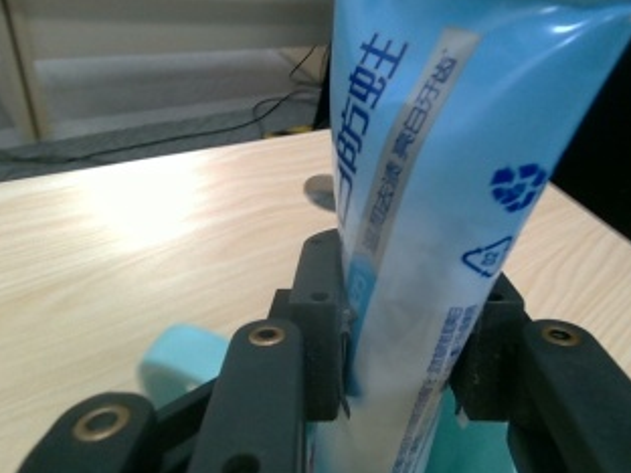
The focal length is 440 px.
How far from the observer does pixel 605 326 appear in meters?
0.32

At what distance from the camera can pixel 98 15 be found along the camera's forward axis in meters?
1.18

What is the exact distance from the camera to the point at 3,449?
7.41 inches

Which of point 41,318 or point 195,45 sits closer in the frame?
point 41,318

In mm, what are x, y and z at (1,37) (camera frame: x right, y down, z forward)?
(-732, -465, 1074)

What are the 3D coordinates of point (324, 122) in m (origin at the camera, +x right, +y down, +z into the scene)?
(0.032, -0.371, 1.430)

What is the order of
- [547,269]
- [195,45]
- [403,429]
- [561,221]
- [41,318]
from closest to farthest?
[403,429] → [41,318] → [547,269] → [561,221] → [195,45]

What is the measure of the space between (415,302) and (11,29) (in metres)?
1.34

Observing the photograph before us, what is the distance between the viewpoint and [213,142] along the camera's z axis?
1511 mm

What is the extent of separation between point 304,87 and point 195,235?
5.847 feet

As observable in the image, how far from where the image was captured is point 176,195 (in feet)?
1.05

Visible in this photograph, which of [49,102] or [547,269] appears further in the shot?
[49,102]

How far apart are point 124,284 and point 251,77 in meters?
1.79

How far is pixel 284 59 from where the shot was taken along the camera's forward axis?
205.8 cm

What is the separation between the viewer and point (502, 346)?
3.00 inches

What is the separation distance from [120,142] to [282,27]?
673mm

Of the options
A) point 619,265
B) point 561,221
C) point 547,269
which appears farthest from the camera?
point 561,221

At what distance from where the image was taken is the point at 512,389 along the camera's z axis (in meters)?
0.07

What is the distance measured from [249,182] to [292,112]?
1.54 meters

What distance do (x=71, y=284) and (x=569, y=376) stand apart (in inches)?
10.04

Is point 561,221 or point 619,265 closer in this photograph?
point 619,265

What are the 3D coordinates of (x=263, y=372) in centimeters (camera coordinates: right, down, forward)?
(-0.7, 2.0, 6.4)

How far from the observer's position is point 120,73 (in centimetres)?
167.4
